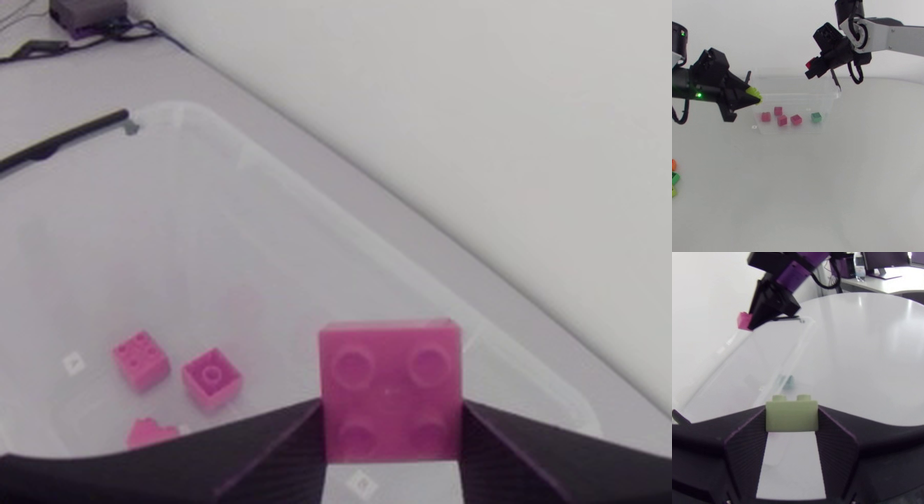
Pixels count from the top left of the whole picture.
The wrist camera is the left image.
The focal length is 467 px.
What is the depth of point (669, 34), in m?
0.282
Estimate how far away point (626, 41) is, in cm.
30.7
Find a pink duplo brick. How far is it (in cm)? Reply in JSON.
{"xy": [390, 386], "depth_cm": 9.4}
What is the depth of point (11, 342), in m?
0.271
